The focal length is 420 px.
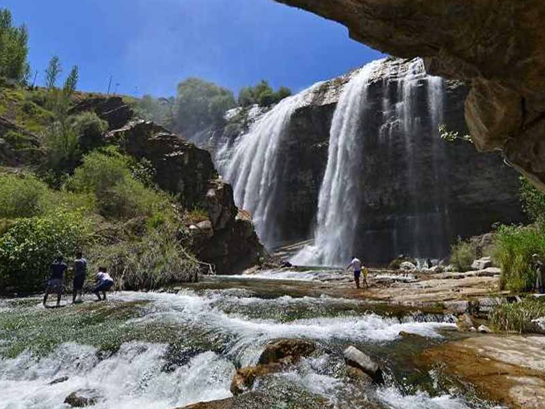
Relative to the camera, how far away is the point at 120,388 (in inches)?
283

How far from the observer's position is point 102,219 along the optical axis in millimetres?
25229

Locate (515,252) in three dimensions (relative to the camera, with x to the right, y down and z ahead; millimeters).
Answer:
(8817, 1720, 14402)

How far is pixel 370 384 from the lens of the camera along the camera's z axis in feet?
20.6

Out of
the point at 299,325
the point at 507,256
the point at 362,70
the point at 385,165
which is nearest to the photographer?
the point at 299,325

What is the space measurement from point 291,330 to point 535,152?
6.47 meters

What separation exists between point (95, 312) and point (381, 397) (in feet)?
29.5

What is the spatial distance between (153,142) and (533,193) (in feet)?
91.4

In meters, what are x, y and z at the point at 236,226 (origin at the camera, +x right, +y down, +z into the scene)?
(-2.61, 1.65, 32.44)

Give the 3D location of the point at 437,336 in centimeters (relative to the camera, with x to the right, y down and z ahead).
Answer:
(380, 302, 928)

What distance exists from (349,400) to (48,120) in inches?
2144

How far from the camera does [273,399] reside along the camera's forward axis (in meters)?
5.63

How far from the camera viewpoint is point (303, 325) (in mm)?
10123

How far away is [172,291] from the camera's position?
17.4 meters

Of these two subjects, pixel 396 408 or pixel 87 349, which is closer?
pixel 396 408

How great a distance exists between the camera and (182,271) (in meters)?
20.2

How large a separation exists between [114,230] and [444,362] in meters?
18.7

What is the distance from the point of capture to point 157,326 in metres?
9.99

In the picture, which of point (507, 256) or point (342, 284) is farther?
point (342, 284)

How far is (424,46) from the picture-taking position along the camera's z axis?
417 centimetres

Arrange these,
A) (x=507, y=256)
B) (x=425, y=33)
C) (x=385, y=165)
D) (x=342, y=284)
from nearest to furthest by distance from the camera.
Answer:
(x=425, y=33), (x=507, y=256), (x=342, y=284), (x=385, y=165)

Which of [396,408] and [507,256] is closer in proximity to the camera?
[396,408]

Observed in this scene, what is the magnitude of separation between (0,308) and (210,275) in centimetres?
1223
